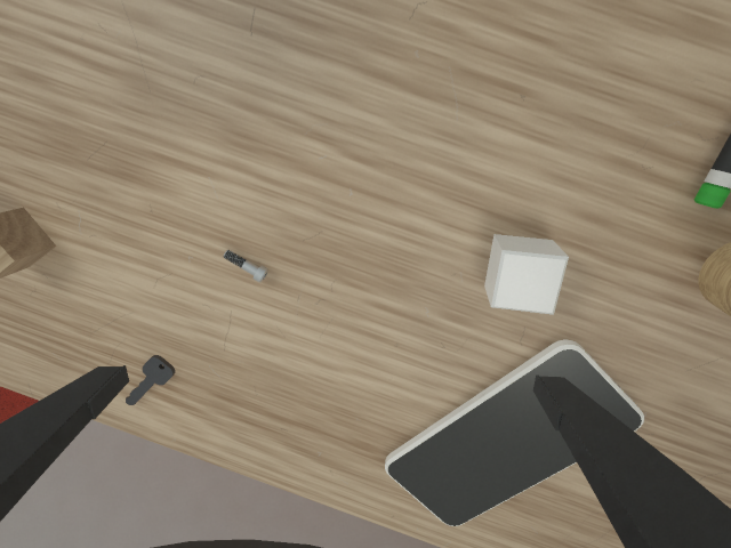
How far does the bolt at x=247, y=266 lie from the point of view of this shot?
Depth: 0.231 metres.
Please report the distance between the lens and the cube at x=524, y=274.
It's roughly 0.187 metres from the lens.
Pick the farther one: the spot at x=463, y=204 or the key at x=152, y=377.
The key at x=152, y=377, I'd say.
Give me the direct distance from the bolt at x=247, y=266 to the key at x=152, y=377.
Somewhere around 0.114 metres.
